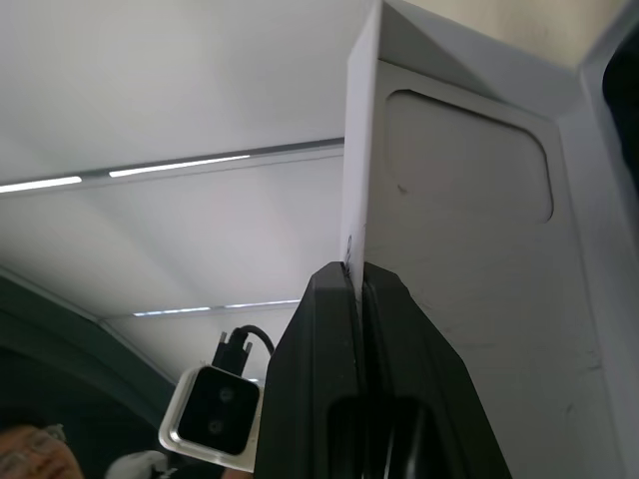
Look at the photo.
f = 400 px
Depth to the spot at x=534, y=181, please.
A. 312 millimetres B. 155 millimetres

B

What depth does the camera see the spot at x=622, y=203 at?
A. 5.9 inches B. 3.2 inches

A

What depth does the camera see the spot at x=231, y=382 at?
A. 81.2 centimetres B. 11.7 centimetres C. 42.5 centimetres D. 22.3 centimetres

D

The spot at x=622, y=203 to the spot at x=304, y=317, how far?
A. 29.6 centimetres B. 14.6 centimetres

B

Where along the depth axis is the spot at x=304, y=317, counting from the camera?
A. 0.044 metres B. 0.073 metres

B

